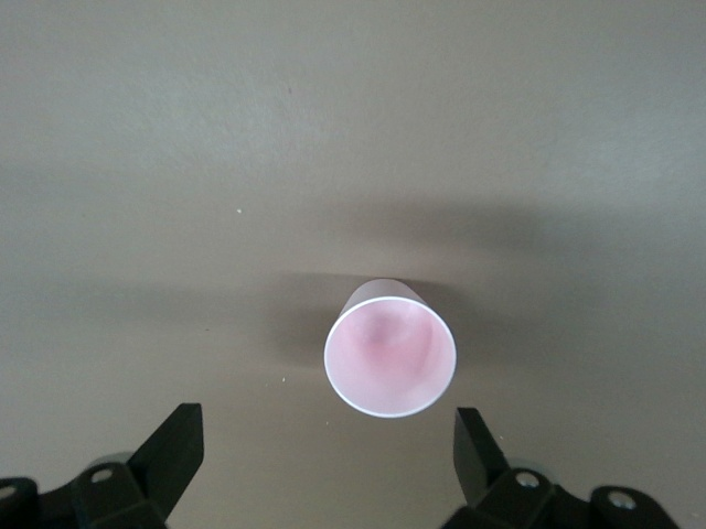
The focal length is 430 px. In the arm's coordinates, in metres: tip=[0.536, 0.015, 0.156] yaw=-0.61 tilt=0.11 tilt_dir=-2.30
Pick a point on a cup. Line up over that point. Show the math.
Cup: pixel (389, 347)
Going straight down, the gripper lands at: (345, 308)
Error right in the image: about 0.032 m
Error up in the image: about -0.029 m
Image right, in the arm's axes = (cos(yaw), sin(yaw)) = (cos(-0.61), sin(-0.61)) = (0.820, -0.573)
Image up, in the arm's axes = (-sin(yaw), cos(yaw)) = (0.573, 0.820)
Move = error right * image right + error up * image up = 0.032 * (0.820, -0.573) + (-0.029) * (0.573, 0.820) = (0.010, -0.042) m
Goal = tip + move = (0.536, 0.015) + (0.010, -0.042) = (0.546, -0.027) m
Length of the move = sqrt(0.010^2 + (-0.042)^2) = 0.043 m
Already lined up (within 0.02 m)? 0.043 >= 0.02, so no
